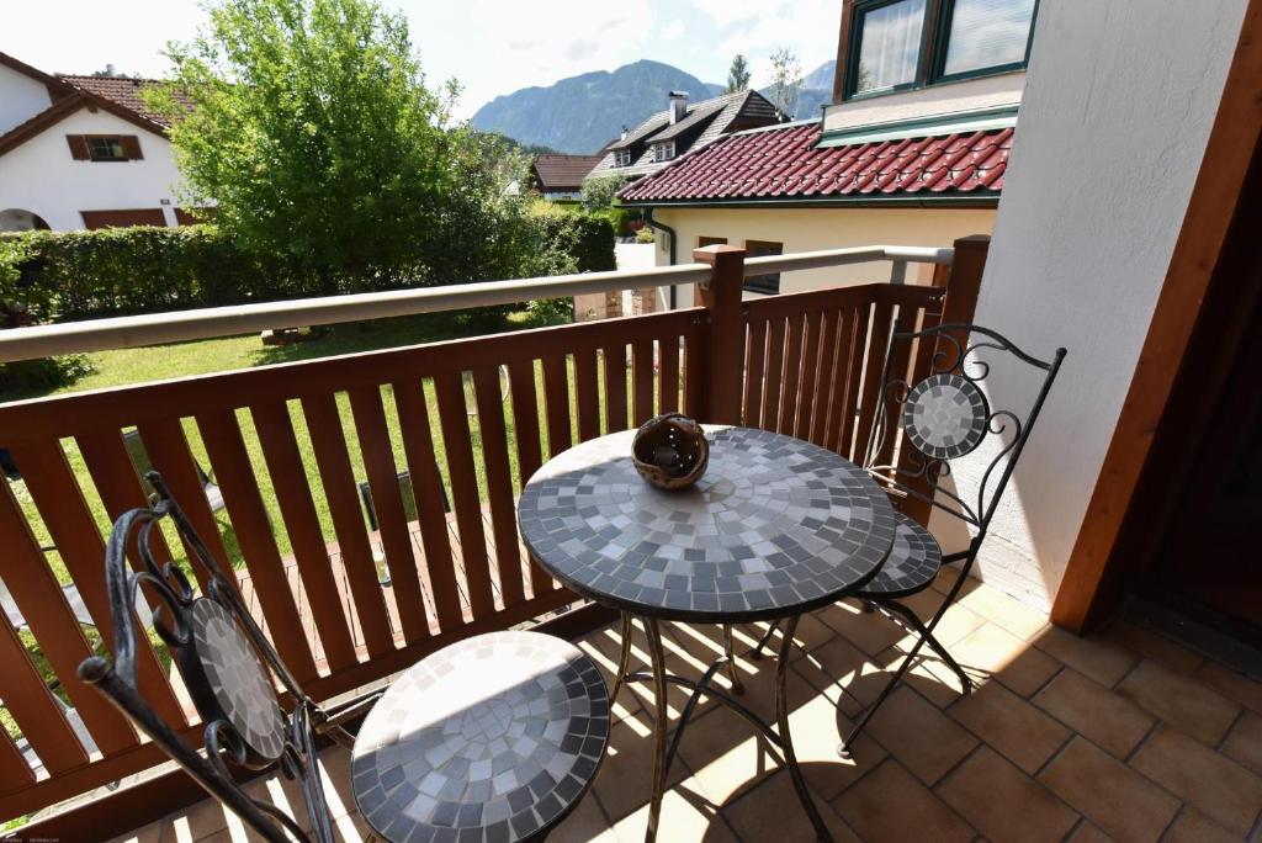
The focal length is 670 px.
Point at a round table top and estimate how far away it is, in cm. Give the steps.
Location: (710, 529)
Opposite edges: (520, 524), (891, 531)
Size in pixels = √((891 - 520)² + (531 - 524)²) = 371 px
Real size ≈ 56.3 cm
Distance = focal length × real size / size in pixels = 670 × 56.3 / 371 = 101.7 cm
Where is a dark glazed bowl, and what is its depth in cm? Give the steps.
Location: (671, 451)
Opposite edges: (636, 433), (704, 470)
Size in pixels = √((704 - 636)² + (470 - 433)²) = 77 px
Real size ≈ 12.5 cm
Distance = focal length × real size / size in pixels = 670 × 12.5 / 77 = 108.8 cm
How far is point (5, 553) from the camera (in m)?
1.01
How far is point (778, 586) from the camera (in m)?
0.93
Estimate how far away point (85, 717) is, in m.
1.11
